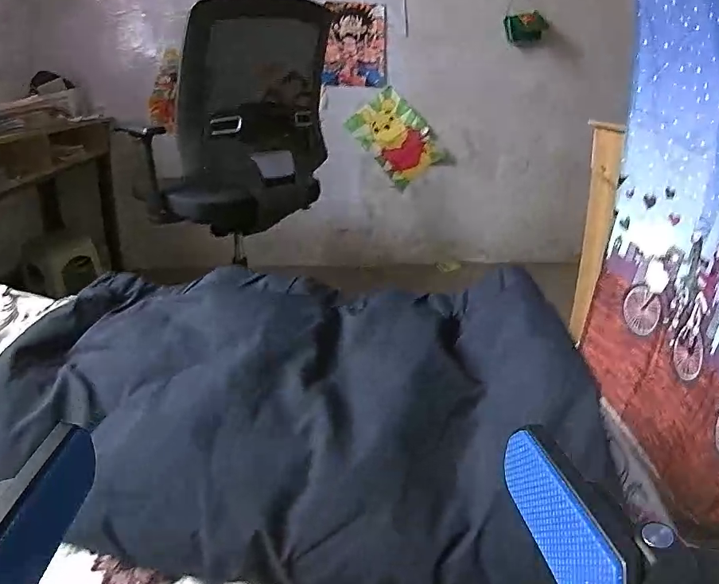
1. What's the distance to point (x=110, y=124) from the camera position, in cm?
183.4 centimeters.
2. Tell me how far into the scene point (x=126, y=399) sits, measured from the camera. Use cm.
Roughly 32.9 centimeters from the viewpoint.
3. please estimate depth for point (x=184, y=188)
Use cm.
Estimated at 121.9 centimeters.
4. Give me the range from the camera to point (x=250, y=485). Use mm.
275 millimeters or so.
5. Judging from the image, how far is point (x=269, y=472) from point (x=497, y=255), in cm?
Looks like 208.7 centimeters.
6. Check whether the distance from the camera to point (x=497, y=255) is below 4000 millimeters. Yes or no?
yes
